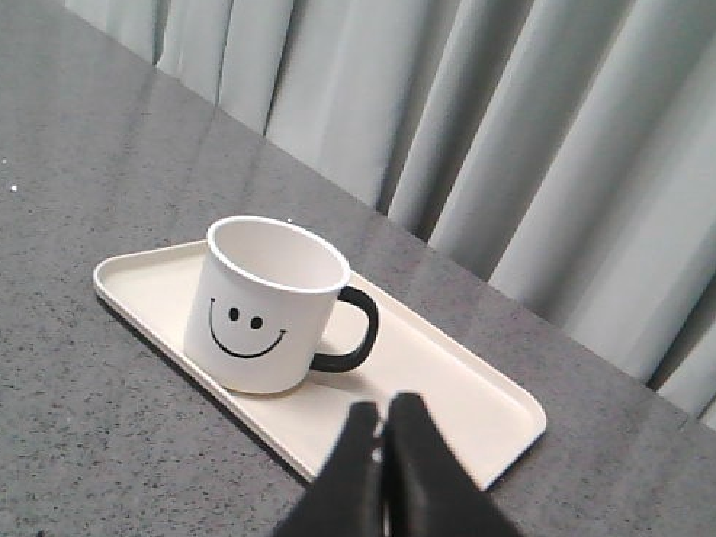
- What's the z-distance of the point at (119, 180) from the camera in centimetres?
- About 67.4 cm
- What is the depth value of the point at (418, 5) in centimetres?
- About 75.1 cm
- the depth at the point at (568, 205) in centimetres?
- About 70.0 cm
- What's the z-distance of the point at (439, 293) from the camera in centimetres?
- About 69.8 cm
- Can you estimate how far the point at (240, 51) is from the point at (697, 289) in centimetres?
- About 59.9 cm
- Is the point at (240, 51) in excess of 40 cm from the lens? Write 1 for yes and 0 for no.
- 1
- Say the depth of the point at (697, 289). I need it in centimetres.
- About 64.5 cm
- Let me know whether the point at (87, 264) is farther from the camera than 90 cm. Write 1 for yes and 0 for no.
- 0
